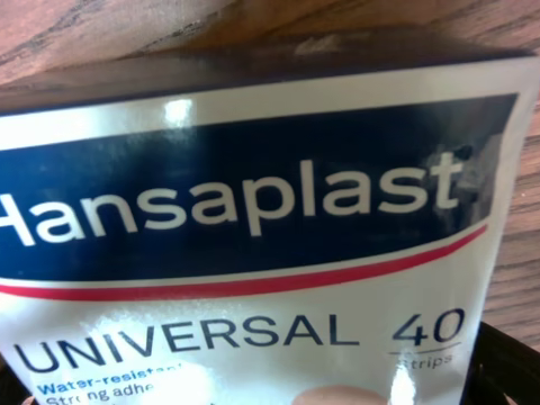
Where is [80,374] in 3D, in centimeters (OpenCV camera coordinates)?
(-3.3, 3.0, 6.2)

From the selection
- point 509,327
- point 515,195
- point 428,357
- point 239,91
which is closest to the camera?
point 239,91

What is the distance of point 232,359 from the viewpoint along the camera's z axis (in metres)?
0.062

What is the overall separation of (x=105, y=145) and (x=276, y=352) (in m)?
0.042

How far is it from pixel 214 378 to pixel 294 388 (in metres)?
0.015

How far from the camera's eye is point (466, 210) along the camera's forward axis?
48 mm

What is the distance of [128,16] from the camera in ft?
0.222

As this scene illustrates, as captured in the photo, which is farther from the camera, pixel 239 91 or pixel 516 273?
pixel 516 273

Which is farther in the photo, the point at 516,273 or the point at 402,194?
the point at 516,273

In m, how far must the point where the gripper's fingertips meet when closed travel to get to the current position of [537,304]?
0.077

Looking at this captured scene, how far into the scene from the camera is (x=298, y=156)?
1.74 inches

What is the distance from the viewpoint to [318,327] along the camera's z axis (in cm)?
5.8

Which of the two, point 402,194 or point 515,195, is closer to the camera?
point 402,194

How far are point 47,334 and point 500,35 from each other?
95mm

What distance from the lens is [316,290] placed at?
0.054 meters

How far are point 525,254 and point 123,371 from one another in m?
0.098

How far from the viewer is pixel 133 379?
2.50 inches

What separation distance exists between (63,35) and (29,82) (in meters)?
0.011

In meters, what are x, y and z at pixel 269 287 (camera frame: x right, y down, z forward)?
(0.000, 0.013, 0.054)

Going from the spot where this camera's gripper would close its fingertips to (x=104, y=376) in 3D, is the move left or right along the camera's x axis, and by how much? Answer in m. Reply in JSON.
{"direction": "left", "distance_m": 0.027}

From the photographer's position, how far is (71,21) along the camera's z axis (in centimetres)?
6.8

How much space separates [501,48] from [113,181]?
0.073 metres

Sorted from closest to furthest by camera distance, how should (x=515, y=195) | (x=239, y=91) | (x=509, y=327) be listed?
(x=239, y=91) → (x=515, y=195) → (x=509, y=327)

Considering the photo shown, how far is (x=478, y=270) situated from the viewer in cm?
5.4

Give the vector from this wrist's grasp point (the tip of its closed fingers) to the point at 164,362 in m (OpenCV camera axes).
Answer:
(-0.017, -0.007, -0.033)

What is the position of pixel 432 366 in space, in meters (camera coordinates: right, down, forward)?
(0.028, 0.028, 0.063)
